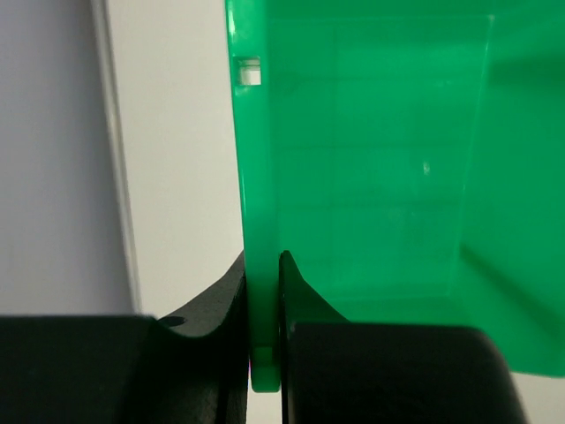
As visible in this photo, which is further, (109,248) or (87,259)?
(109,248)

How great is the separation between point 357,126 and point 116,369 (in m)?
0.157

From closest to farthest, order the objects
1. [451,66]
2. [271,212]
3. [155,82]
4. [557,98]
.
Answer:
[271,212]
[557,98]
[451,66]
[155,82]

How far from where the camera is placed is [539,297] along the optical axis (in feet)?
0.479

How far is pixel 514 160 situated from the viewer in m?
0.152

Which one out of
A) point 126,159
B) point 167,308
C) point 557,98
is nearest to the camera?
point 557,98

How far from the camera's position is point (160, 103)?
13.67 inches

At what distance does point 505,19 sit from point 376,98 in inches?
2.45

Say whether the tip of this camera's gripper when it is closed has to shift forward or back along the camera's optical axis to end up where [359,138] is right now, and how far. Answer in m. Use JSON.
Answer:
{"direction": "forward", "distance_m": 0.020}

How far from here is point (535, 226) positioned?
146 millimetres

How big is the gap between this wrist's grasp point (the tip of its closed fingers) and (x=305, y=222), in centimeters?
4.1

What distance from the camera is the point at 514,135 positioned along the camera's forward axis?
151 mm

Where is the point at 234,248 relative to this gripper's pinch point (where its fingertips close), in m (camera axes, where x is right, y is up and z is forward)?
(-0.044, -0.019, 0.220)

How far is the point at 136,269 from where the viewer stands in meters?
0.404

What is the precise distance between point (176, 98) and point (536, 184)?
1.011ft

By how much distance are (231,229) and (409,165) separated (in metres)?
0.227

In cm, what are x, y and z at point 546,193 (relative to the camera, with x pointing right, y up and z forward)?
(10.9, 0.9, 14.0)

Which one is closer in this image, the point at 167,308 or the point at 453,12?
the point at 453,12

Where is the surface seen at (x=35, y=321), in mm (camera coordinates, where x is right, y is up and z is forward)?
(-25, -11, 34)

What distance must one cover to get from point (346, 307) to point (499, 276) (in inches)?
3.09

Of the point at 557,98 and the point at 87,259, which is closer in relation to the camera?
the point at 557,98

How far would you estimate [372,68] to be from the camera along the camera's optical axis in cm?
15.9

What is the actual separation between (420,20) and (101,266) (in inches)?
15.77

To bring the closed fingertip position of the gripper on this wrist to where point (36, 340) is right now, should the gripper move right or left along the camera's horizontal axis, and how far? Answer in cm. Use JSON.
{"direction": "left", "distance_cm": 1.8}

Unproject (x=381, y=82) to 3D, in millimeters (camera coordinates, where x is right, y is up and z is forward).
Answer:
(47, 62, 162)

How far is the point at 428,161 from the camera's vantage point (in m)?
0.175

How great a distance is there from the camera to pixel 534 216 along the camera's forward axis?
14.6 centimetres
